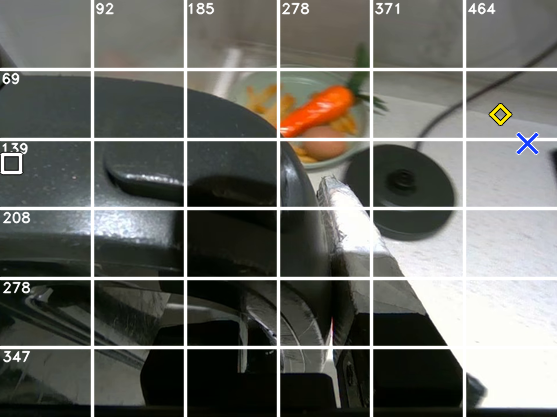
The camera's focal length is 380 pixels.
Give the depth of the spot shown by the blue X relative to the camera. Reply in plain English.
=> Somewhere near 0.581 m.
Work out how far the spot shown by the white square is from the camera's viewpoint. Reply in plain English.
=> It's about 0.059 m away.
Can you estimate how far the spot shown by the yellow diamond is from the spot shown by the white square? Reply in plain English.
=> approx 0.657 m
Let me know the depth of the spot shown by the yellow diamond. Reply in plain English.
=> It's about 0.585 m away.
